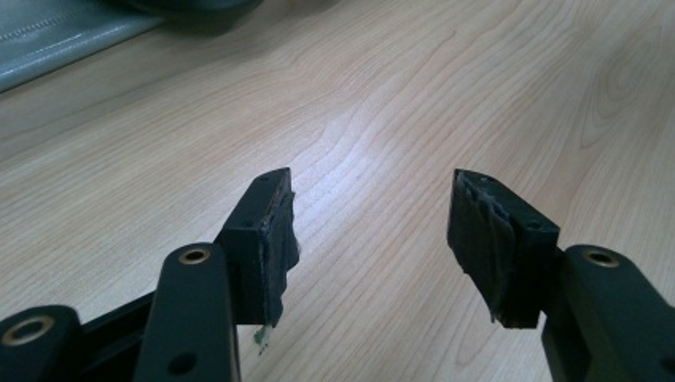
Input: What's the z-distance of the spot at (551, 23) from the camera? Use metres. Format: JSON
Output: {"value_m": 0.319}
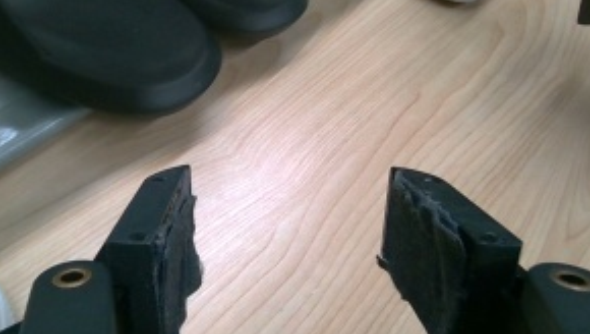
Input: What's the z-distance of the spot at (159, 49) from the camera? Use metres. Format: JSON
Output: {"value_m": 0.222}
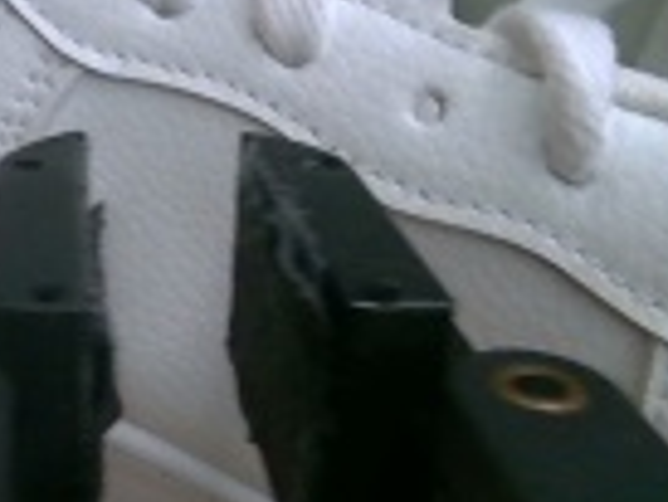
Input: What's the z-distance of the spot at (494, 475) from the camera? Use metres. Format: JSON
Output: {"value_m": 0.071}
